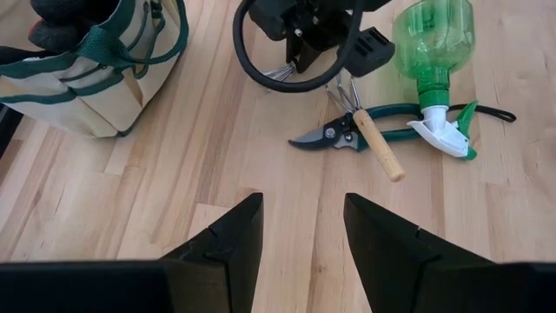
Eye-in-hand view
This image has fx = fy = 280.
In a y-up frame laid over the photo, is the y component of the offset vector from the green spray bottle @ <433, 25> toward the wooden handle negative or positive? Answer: negative
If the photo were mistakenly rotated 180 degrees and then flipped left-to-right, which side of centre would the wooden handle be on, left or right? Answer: right
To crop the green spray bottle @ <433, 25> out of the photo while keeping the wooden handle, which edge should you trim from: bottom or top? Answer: top
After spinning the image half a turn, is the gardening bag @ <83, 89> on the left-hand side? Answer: no
